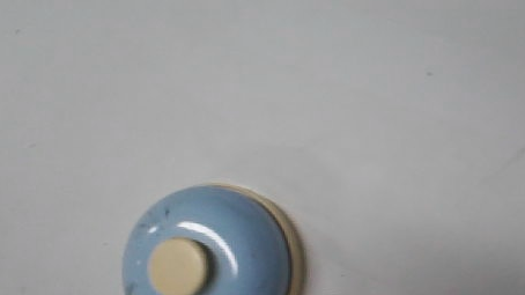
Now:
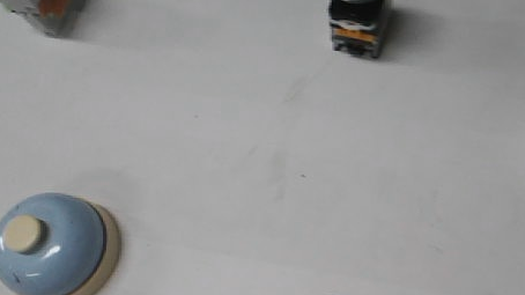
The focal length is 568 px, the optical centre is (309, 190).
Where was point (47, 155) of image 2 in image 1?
[198, 106]
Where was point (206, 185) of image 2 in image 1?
[439, 198]
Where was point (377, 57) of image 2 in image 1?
out of view
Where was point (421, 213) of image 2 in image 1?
out of view
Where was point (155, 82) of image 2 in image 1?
[369, 10]
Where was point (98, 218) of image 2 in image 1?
[281, 234]
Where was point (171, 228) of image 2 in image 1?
[379, 257]
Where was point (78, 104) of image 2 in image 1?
[246, 29]
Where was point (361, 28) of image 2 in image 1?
out of view
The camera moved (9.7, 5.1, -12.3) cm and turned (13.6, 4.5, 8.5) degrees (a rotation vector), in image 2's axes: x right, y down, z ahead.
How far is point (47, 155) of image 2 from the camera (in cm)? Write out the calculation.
In image 1: (198, 106)
Lens distortion: small
With the camera's turn undone = (198, 106) rotated by (-13.6, -4.5, -8.5) degrees = (150, 262)
Parallax in y = 262 - 155 = 107 px
Pixels from centre = 262 - 190 = 72 px
Depth = (focal length * move down - pixels from centre * move ahead) / parallax = (568 * 5.1 - 72 * (-12.3)) / 107 = (2896.8 - (-885.6)) / 107 = 3782.4 / 107 = 35.3 cm
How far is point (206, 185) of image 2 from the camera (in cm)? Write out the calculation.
In image 1: (439, 198)
Lens distortion: small
With the camera's turn undone = (439, 198) rotated by (-13.6, -4.5, -8.5) degrees = (406, 318)
Parallax in x = 406 - 206 = 200 px
Pixels from centre = 406 - 309 = 97 px
Depth = (focal length * move right - pixels from centre * move ahead) / parallax = (568 * 9.7 - 97 * (-12.3)) / 200 = (5509.6 - (-1193.1)) / 200 = 6702.7 / 200 = 33.5 cm
